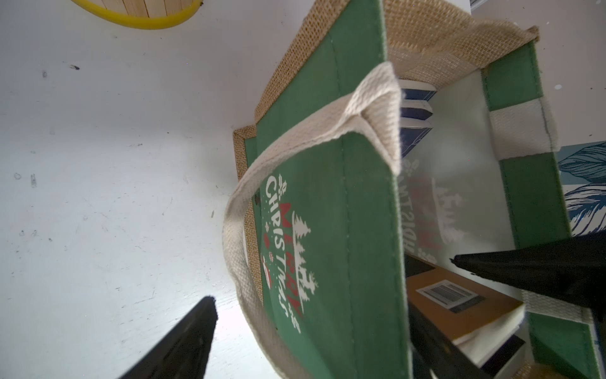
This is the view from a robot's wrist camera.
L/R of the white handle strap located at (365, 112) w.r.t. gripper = right
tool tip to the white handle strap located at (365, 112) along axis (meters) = 0.019
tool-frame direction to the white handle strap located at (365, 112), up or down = up
